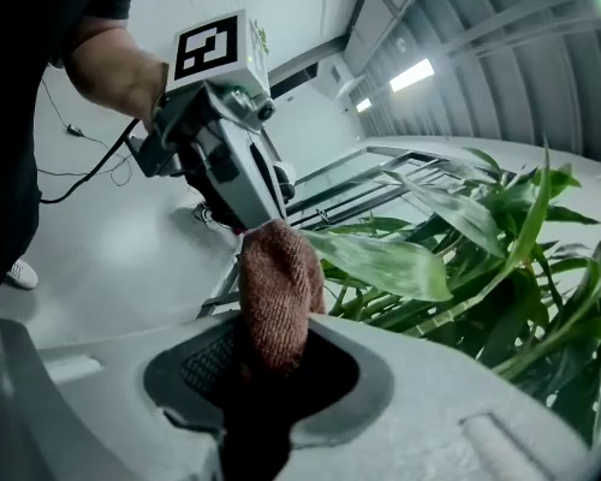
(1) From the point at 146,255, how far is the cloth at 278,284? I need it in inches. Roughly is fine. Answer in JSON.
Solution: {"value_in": 60}
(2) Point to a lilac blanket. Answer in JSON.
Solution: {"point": null}
